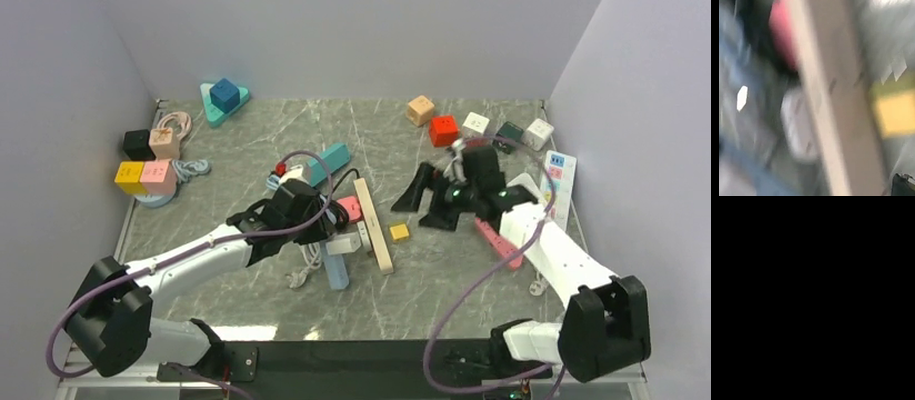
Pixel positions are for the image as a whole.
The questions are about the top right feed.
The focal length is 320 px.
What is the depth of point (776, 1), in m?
0.345
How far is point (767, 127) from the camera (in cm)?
42.6
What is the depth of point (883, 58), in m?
0.276
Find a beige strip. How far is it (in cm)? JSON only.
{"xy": [829, 80], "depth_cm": 27.5}
